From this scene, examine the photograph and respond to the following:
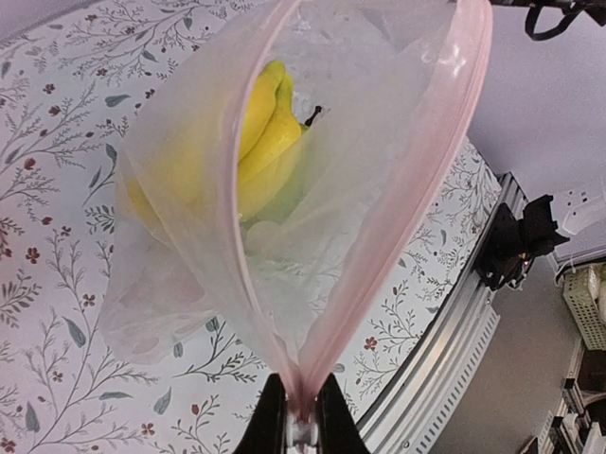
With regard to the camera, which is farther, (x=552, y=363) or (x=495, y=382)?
(x=552, y=363)

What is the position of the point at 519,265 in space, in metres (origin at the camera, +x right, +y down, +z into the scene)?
(0.439, 0.085, 0.541)

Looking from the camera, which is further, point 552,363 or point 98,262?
point 552,363

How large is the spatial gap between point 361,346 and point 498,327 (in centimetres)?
30.0

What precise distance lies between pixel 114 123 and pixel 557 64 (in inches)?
29.19

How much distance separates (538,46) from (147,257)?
0.72m

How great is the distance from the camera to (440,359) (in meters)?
0.41

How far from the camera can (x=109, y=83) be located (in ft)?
1.10

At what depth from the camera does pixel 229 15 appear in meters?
0.45

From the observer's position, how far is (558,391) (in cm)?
52.2

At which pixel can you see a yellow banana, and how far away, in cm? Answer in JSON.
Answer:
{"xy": [269, 132], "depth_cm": 17.8}

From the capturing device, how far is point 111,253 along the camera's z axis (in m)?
0.29

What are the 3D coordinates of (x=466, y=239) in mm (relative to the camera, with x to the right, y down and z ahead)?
(283, 29, 500)

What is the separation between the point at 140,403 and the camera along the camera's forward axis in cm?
25.5

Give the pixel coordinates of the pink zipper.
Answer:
(416,190)

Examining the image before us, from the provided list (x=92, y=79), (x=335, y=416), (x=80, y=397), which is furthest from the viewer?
(x=92, y=79)

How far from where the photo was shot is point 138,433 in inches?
9.58

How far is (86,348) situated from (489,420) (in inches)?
23.34

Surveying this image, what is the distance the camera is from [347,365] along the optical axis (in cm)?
35.2
